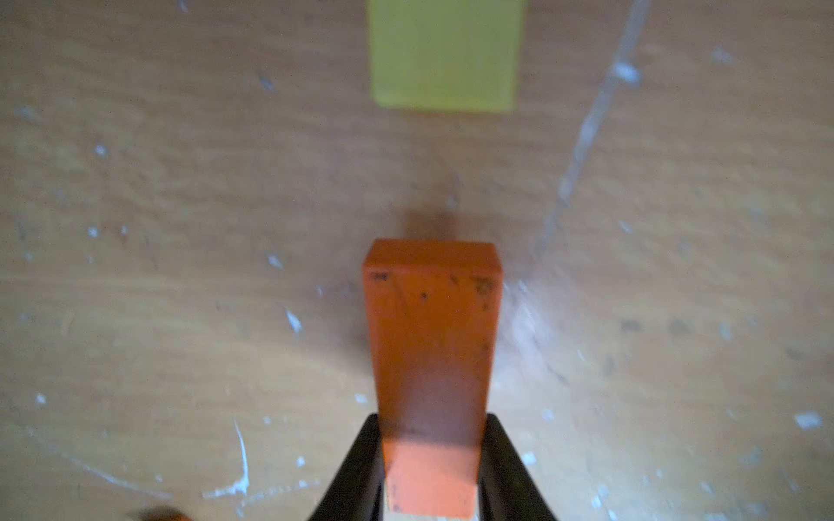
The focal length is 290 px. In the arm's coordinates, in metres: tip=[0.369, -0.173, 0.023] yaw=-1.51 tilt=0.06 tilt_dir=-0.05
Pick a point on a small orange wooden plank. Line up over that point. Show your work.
Small orange wooden plank: pixel (432, 283)
Spot straight below the gripper: (427, 428)
Error right in the image ≈ 0.001 m
Error up in the image ≈ 0.056 m
Image right, in the arm's axes = (cos(yaw), sin(yaw)) = (cos(-1.51), sin(-1.51)) = (0.061, -0.998)
Image up, in the arm's axes = (-sin(yaw), cos(yaw)) = (0.998, 0.061)
Move = error right × image right + error up × image up = 0.001 × (0.061, -0.998) + 0.056 × (0.998, 0.061) = (0.056, 0.002) m
New position = tip + move = (0.369, -0.173) + (0.056, 0.002) = (0.425, -0.171) m
Length of the move = √(0.056² + 0.002²) = 0.056 m
Lined up already (within 0.02 m)? 0.056 ≥ 0.02, so no
